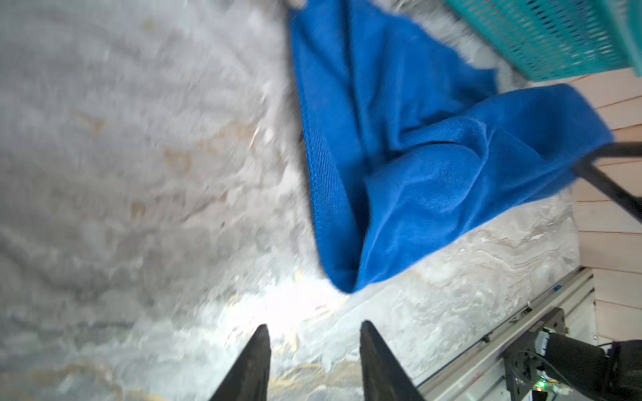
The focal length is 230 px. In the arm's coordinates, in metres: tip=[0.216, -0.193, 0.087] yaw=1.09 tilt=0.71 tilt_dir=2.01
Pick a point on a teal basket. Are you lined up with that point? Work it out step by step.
Teal basket: pixel (558, 38)
Where the gripper would land, going straight down: (263, 292)
Error right in the image ≈ 0.350 m
Error up in the image ≈ 0.261 m
Image right, in the arm's axes = (cos(yaw), sin(yaw)) = (cos(1.09), sin(1.09)) = (0.462, 0.887)
Image up, in the arm's axes = (-sin(yaw), cos(yaw)) = (-0.887, 0.462)
Move = error right × image right + error up × image up = 0.350 × (0.462, 0.887) + 0.261 × (-0.887, 0.462) = (-0.070, 0.431) m
New position = tip + move = (0.216, -0.193) + (-0.070, 0.431) = (0.146, 0.238) m
Length of the move = √((-0.070)² + 0.431²) = 0.437 m
Lined up (within 0.02 m)? 0.437 ≥ 0.02, so no
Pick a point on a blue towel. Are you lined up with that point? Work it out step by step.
Blue towel: pixel (431, 152)
Where the gripper would land, going straight down: (263, 292)
Error right in the image ≈ 0.129 m
Error up in the image ≈ 0.100 m
Image right, in the arm's axes = (cos(yaw), sin(yaw)) = (cos(1.09), sin(1.09)) = (0.462, 0.887)
Image up, in the arm's axes = (-sin(yaw), cos(yaw)) = (-0.887, 0.462)
Move = error right × image right + error up × image up = 0.129 × (0.462, 0.887) + 0.100 × (-0.887, 0.462) = (-0.029, 0.161) m
New position = tip + move = (0.216, -0.193) + (-0.029, 0.161) = (0.187, -0.032) m
Length of the move = √((-0.029)² + 0.161²) = 0.164 m
Lined up (within 0.02 m)? 0.164 ≥ 0.02, so no
